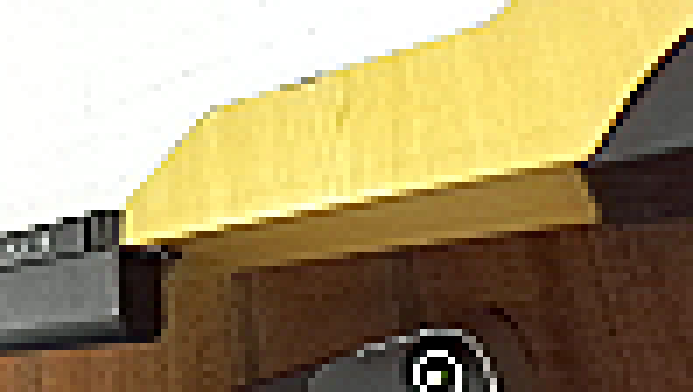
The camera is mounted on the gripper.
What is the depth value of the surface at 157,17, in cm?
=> 36.3
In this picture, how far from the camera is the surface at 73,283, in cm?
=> 34.3
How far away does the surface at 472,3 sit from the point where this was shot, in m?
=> 0.281
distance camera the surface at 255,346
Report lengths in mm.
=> 1158
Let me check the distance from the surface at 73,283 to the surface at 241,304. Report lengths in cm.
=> 86.0
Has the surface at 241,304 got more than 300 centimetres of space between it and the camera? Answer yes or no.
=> no
